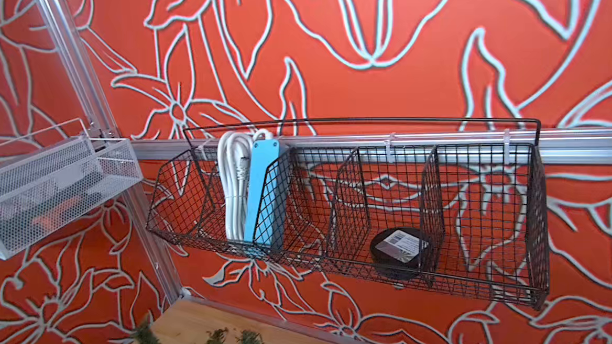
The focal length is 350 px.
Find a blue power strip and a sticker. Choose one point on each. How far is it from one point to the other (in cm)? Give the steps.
Blue power strip: pixel (268, 150), depth ~ 52.9 cm
Sticker: pixel (400, 245), depth ~ 46.4 cm
Gap in the image plane ~ 22.3 cm
Depth gap = 52.9 - 46.4 = 6.5 cm
Distance = sqrt(gap in the image plane**2 + depth gap**2) = sqrt(22.3**2 + 6.5**2) = 23.2 cm
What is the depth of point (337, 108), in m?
0.53
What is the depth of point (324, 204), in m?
0.62
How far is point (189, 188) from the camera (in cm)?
76.3
